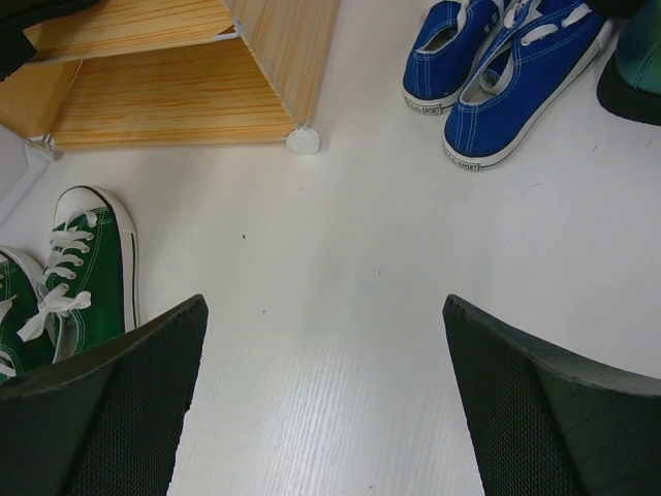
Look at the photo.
In the real world, how wide is the white round corner connector in centimetres?

3.6 cm

